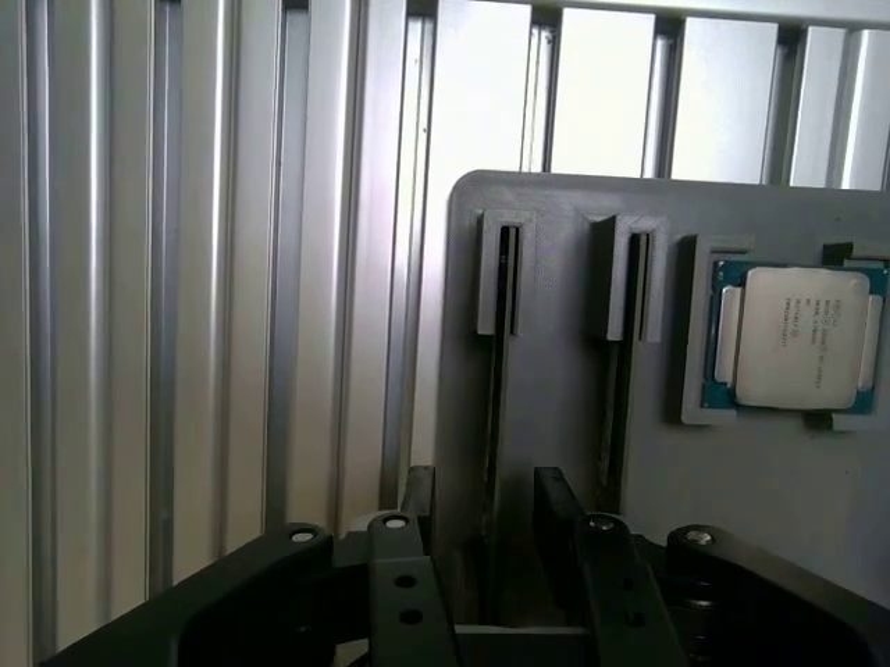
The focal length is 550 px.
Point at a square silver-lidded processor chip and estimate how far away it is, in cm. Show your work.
Location: (804, 316)
Opposite edges: (794, 409), (809, 268)
Span in pixels = sqrt((809 - 794)^2 + (409 - 268)^2) = 142 px
Real span: about 4.2 cm
Distance from the camera = focal length * real span / span in pixels = 550 * 4.2 / 142 = 16.3 cm
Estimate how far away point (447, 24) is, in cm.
17.4
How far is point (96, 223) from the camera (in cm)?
17.9
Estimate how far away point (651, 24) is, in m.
0.17
